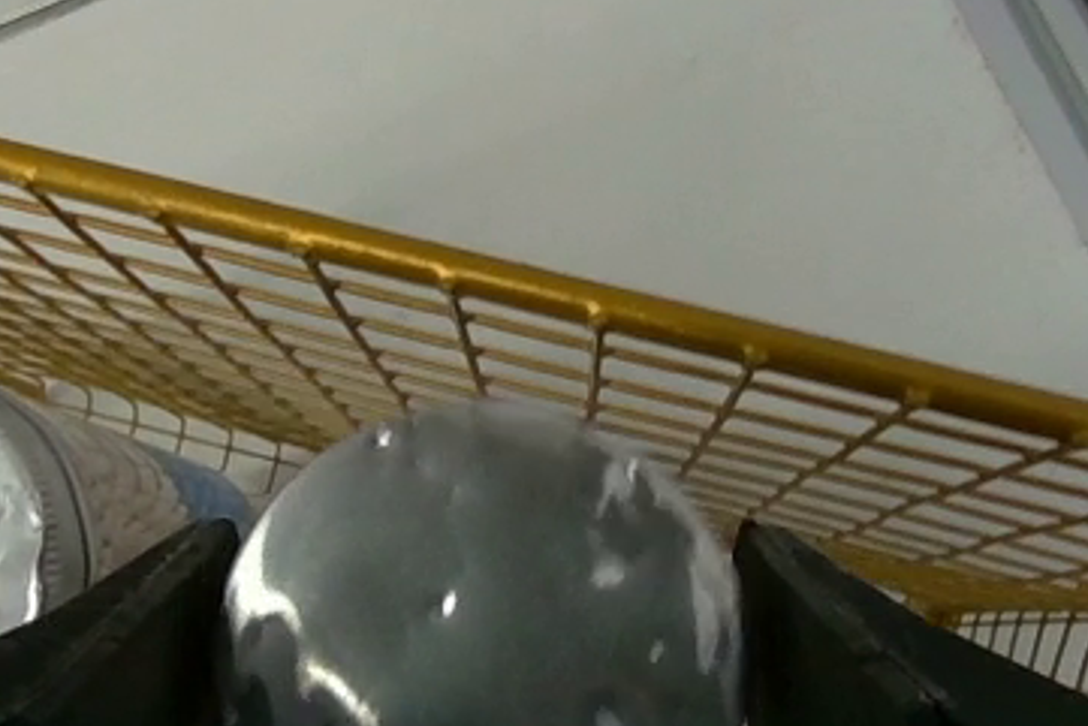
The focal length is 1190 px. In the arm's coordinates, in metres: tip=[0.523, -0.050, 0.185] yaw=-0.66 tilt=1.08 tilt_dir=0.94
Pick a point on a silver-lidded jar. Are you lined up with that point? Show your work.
Silver-lidded jar: pixel (477, 613)
Going straight down, the gripper lands at: (481, 547)
Gap right in the picture ≈ 0.002 m
Gap up in the picture ≈ -0.010 m
Picture right, in the arm's axes = (cos(yaw), sin(yaw)) = (cos(-0.66), sin(-0.66)) = (0.790, -0.613)
Picture up, in the arm's axes = (-sin(yaw), cos(yaw)) = (0.613, 0.790)
Move = gap right · picture right + gap up · picture up = 0.002 · (0.790, -0.613) + (-0.010) · (0.613, 0.790) = (-0.005, -0.009) m
New position = tip + move = (0.523, -0.050) + (-0.005, -0.009) = (0.518, -0.059) m
Length of the move = √((-0.005)² + (-0.009)²) = 0.010 m
Lined up (within 0.02 m)? 0.010 < 0.02, so yes
